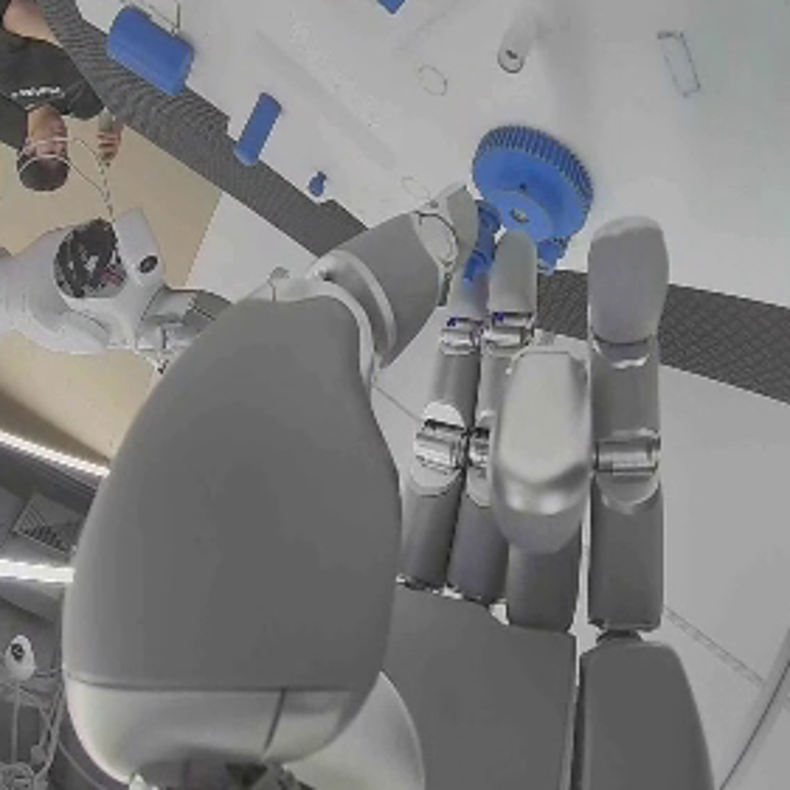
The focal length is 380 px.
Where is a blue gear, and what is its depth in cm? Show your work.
Location: (538, 189)
Endpoints: (479, 144), (583, 221)
Apparent size = sqrt((583 - 479)^2 + (221 - 144)^2) = 129 px
Physical size ≈ 5.7 cm
Depth = focal length * physical size / apparent size = 380 * 5.7 / 129 = 16.8 cm
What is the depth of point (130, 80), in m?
0.353
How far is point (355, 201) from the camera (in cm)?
31.7
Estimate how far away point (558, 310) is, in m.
0.323
